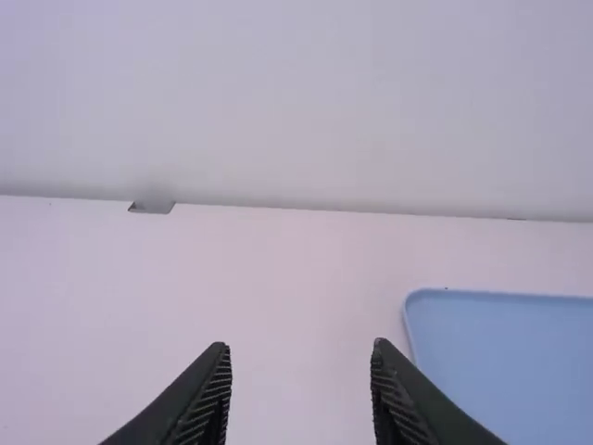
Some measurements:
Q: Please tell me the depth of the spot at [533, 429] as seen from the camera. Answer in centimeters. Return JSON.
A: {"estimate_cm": 29.5}
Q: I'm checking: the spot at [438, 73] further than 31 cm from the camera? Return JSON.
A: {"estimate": true}
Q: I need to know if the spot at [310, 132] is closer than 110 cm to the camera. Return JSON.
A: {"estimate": true}
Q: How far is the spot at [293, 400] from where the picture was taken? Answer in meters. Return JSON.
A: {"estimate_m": 0.311}
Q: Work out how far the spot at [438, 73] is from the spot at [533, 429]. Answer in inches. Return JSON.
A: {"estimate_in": 15.7}
